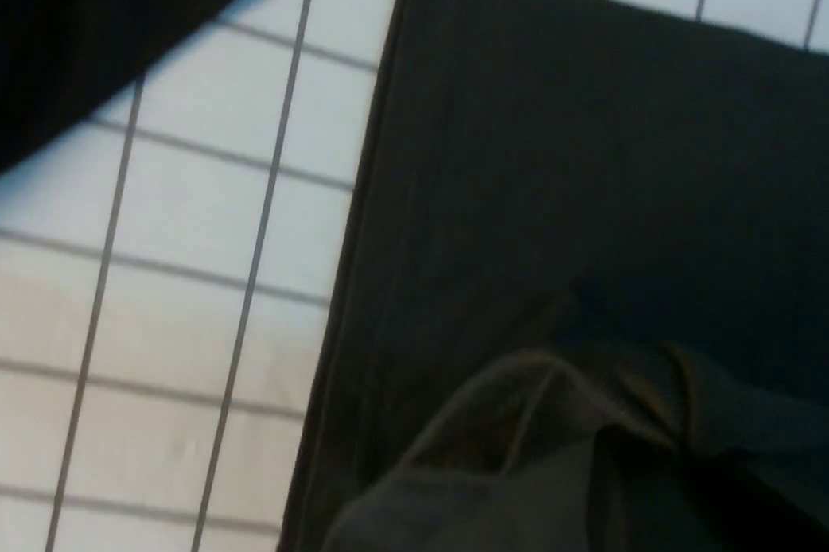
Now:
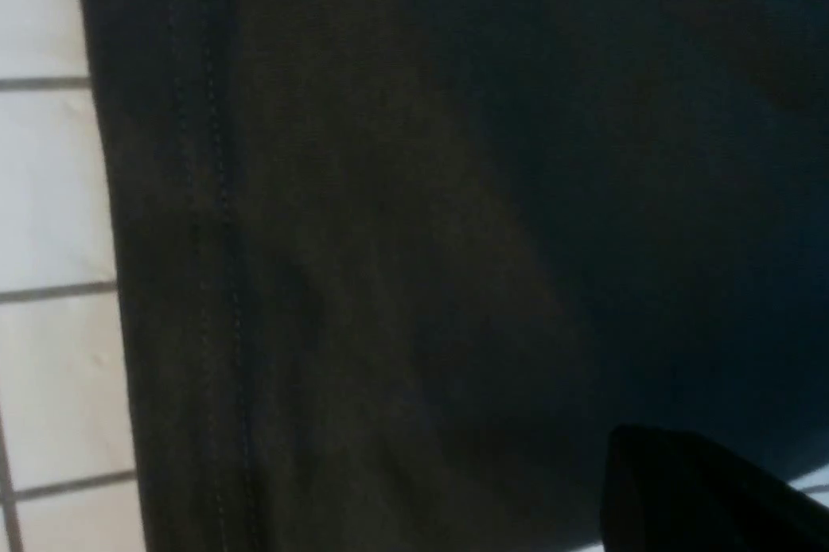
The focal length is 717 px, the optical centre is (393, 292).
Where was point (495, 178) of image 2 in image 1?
[517, 423]
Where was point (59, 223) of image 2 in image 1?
[289, 386]
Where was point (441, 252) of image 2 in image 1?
[475, 455]
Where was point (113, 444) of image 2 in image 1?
[273, 505]
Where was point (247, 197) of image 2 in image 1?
[383, 397]
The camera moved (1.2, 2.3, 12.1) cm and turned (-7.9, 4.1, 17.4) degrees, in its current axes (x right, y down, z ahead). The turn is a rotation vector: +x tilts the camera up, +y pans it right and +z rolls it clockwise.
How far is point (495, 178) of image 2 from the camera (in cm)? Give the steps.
Match in image 1: (517, 423)
Lens distortion: small
Corrected for the turn = (517, 423) rotated by (7.9, -4.1, -17.4) degrees = (482, 289)
Parallax in y = 289 - 178 = 111 px
Pixels from centre = 289 - 292 = -3 px
Depth = (focal length * move down - pixels from centre * move ahead) / parallax = (717 * 2.3 - (-3) * 12.1) / 111 = (1649.1 - (-36.3)) / 111 = 1685.4 / 111 = 15.2 cm
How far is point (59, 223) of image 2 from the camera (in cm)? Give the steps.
Match in image 1: (289, 386)
Lens distortion: small
Corrected for the turn = (289, 386) rotated by (7.9, -4.1, -17.4) degrees = (256, 323)
Parallax in x = 256 - 59 = 197 px
Pixels from centre = 256 - 393 = -137 px
Depth = (focal length * move right - pixels from centre * move ahead) / parallax = (717 * 1.2 - (-137) * 12.1) / 197 = (860.4 - (-1657.7)) / 197 = 2518.1 / 197 = 12.8 cm
